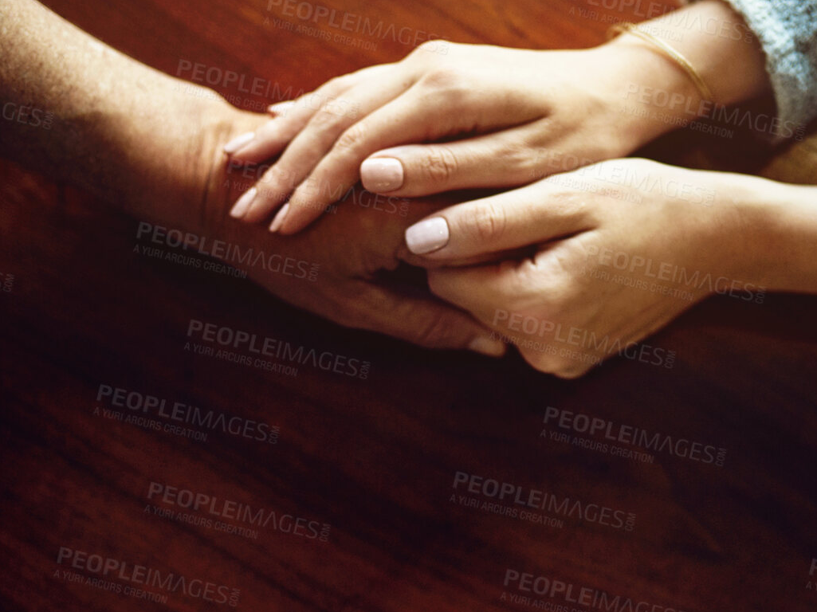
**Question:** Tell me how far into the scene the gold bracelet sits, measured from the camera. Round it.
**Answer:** 37 cm

